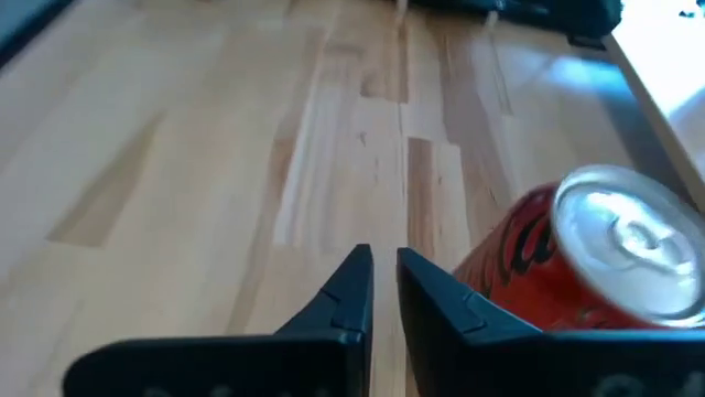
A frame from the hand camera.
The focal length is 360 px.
**Question:** Relative to the surface at (170,321), how far back does the surface at (288,47) sit? Roughly is fine. Answer in a sentence.
**Answer:** The gap is 6 inches.

**Question:** What is the distance between the camera and the surface at (445,79)? Roughly is fine. Answer in a sentence.
**Answer:** I'd estimate 14 inches.

**Question:** Does the surface at (554,47) appear deeper in the image than the surface at (84,349)?
**Answer:** yes

**Question:** depth from camera for the surface at (24,271)
Roughly is fine. Tell me briefly.
**Answer:** Approximately 8 inches.

**Question:** How far does the surface at (262,307) lie from the point of view of this shot? Roughly is fine. Answer in a sentence.
**Answer:** The surface at (262,307) sits about 8 inches away.

**Question:** The surface at (84,349) and the surface at (262,307): distance? Roughly is fine. Answer in a sentence.
**Answer:** It comes to 3 inches.

**Question:** How far is the surface at (24,271) from the surface at (554,47)? Roughly is fine. Answer in a sentence.
**Answer:** They're about 20 inches apart.

